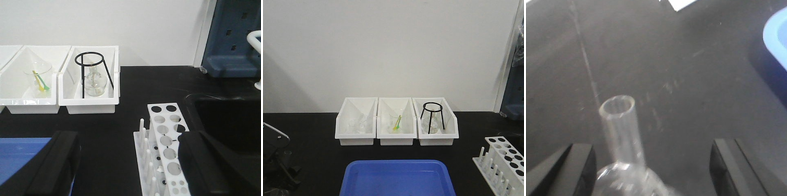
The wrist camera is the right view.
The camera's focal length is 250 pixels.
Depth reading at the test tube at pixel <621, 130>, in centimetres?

~14.3cm

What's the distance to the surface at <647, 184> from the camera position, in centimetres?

~23.2cm

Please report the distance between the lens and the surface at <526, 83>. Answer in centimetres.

~43.7cm

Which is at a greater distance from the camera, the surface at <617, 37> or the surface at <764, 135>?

the surface at <617, 37>

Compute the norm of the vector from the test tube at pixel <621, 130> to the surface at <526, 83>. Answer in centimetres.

~36.5cm

